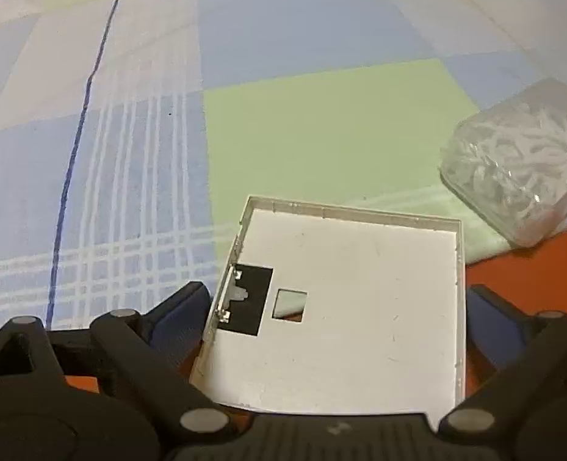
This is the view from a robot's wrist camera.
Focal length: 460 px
Prompt: depth of the spot at (46,148)
Say it as you would aloud.
Response: nine inches

Prompt: Distance between the spot at (409,130) and the spot at (138,223) please
Say it as you would aloud.
Response: five inches

Prompt: What's the camera depth reading for the spot at (152,246)? Say it as you would aloud.
Response: seven inches

Prompt: Estimate the camera's range to the spot at (409,130). Say it as you would aloud.
Response: nine inches

Prompt: Give the depth of the spot at (138,223) relative to the camera. Say it as you would aloud.
Response: eight inches

Prompt: Is the spot at (197,154) farther from the camera than the spot at (101,280), or is it the other way around?
Response: the spot at (197,154)

